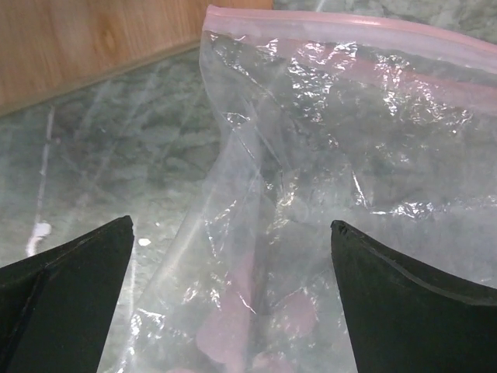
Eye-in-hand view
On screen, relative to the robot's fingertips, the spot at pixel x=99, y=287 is lower.
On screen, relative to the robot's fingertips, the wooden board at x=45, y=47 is higher.
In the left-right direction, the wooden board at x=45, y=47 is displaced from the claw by 13.0 cm left.
